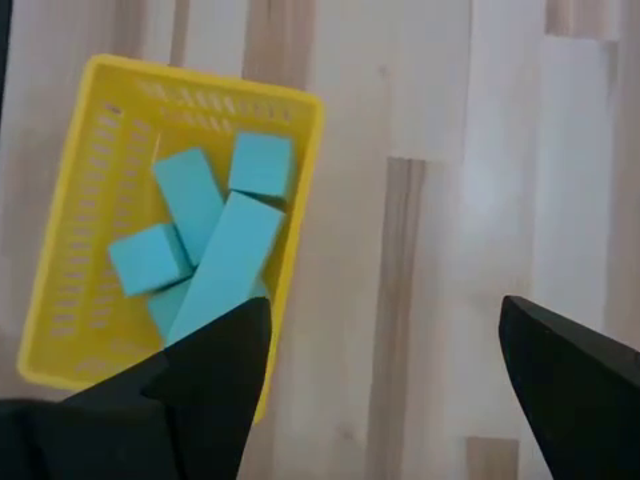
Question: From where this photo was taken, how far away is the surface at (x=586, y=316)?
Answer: 0.239 meters

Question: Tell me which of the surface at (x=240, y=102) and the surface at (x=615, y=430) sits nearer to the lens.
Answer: the surface at (x=615, y=430)

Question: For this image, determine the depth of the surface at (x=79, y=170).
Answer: 0.215 meters

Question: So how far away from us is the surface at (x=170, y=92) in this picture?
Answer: 0.223 meters

